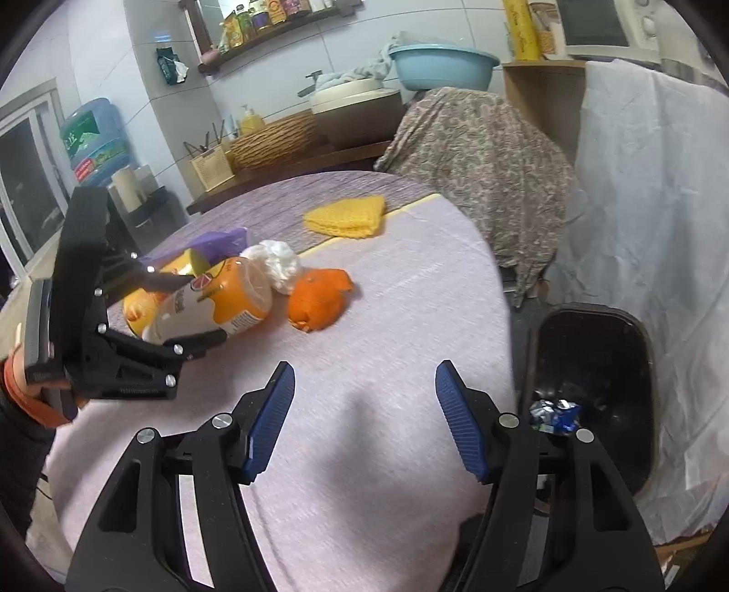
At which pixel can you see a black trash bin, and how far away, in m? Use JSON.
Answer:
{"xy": [592, 386], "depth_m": 0.395}

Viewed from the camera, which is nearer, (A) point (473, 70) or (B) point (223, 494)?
(B) point (223, 494)

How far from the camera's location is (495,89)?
83.0 centimetres

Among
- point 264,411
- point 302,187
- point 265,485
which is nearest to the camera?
point 264,411

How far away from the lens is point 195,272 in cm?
24.5

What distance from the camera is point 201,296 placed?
0.194 metres

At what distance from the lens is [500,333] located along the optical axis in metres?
0.175

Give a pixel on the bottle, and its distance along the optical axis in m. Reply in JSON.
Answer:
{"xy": [214, 300], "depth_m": 0.193}

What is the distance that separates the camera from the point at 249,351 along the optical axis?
8.70 inches

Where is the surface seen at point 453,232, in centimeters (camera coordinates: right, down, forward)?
(8.9, -6.3, 27.0)

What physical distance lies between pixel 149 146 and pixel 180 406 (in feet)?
3.683

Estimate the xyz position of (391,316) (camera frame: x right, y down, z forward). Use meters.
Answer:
(0.019, 0.017, 0.211)

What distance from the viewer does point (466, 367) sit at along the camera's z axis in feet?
0.539

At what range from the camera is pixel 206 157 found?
0.865 meters

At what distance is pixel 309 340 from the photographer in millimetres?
214

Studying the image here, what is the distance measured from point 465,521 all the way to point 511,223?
32.71 inches

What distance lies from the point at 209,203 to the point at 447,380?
1046 millimetres

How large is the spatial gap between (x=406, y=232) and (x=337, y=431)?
210 mm

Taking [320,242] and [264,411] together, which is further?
[320,242]
